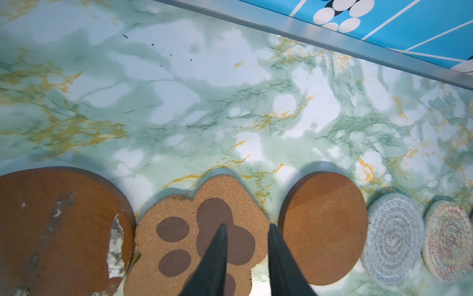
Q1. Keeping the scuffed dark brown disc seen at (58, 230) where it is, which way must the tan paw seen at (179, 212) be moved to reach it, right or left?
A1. left

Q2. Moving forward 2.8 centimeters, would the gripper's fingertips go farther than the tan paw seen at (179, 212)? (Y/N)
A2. N.

